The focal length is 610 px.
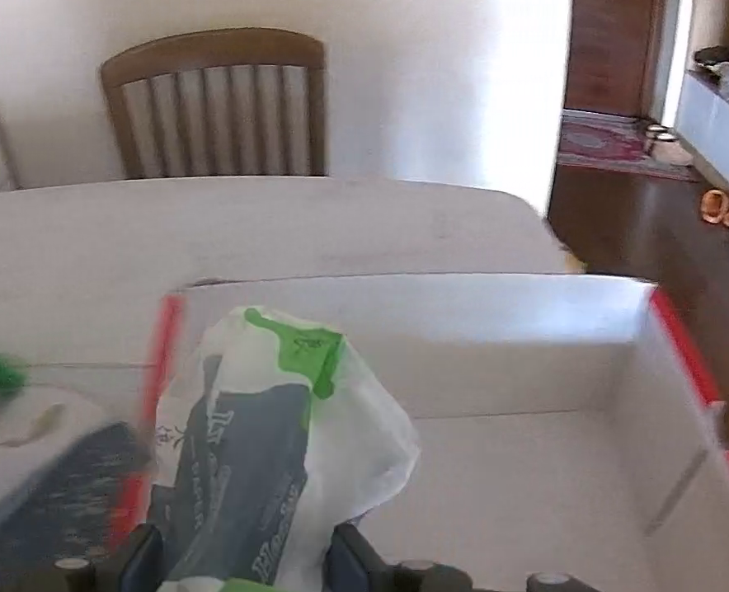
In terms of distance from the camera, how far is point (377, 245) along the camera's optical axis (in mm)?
548

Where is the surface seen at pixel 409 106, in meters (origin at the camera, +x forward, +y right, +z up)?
(1.295, 0.108, 0.412)

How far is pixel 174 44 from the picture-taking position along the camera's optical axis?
43.00 inches

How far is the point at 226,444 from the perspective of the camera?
11.2cm

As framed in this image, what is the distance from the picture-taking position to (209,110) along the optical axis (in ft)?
3.984

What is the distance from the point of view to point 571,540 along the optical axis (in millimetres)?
318

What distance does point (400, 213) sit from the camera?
0.592m

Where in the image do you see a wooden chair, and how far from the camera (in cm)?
(217, 105), 121.2 cm

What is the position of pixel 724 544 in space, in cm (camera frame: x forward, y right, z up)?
(23.9, 17.8, -10.6)

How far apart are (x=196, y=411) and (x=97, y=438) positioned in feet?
0.963

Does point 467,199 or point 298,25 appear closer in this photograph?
point 467,199

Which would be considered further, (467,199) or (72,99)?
(72,99)

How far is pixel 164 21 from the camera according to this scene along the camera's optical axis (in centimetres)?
114.2

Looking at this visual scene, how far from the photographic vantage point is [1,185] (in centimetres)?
124.1

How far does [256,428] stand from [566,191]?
236.6 cm

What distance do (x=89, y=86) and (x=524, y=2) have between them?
94.3cm

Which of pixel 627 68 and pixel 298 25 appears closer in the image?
pixel 298 25

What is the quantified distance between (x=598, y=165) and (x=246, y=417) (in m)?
2.638
